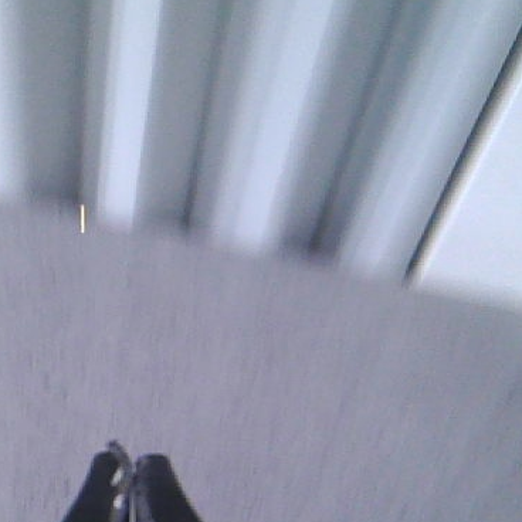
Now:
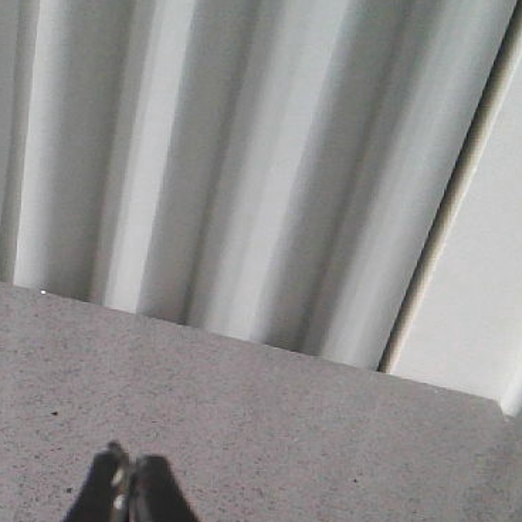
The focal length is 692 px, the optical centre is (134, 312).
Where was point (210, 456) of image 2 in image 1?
[220, 419]
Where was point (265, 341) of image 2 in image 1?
[279, 253]
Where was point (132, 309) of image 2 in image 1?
[128, 226]
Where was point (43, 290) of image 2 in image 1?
[25, 205]
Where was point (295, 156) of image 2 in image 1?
[316, 43]
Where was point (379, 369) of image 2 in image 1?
[406, 278]
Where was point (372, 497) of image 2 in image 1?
[398, 455]
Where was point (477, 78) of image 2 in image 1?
out of view
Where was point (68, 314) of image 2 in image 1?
[56, 237]
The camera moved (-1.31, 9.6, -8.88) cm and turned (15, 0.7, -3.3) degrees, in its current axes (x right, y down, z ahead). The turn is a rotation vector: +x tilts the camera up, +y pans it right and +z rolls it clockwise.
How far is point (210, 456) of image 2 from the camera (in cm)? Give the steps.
In image 1: (220, 419)
Lens distortion: small
Without the rotation = (220, 419) rotated by (-15, -0.7, 3.3) degrees = (206, 622)
Shift in y = 622 - 456 = 166 px
Pixels from centre = 622 - 312 = 310 px
Depth = (focal length * move down - pixels from centre * move ahead) / shift = (692 * 9.6 - 310 * (-8.88)) / 166 = (6643.2 - (-2752.8)) / 166 = 9396 / 166 = 56.6 cm
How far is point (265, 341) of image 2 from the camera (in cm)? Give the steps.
In image 1: (279, 253)
Lens distortion: small
Without the rotation = (279, 253) rotated by (-15, -0.7, 3.3) degrees = (270, 444)
Shift in y = 444 - 341 = 103 px
Pixels from centre = 444 - 312 = 132 px
Depth = (focal length * move down - pixels from centre * move ahead) / shift = (692 * 9.6 - 132 * (-8.88)) / 103 = (6643.2 - (-1172.16)) / 103 = 7815.36 / 103 = 75.9 cm
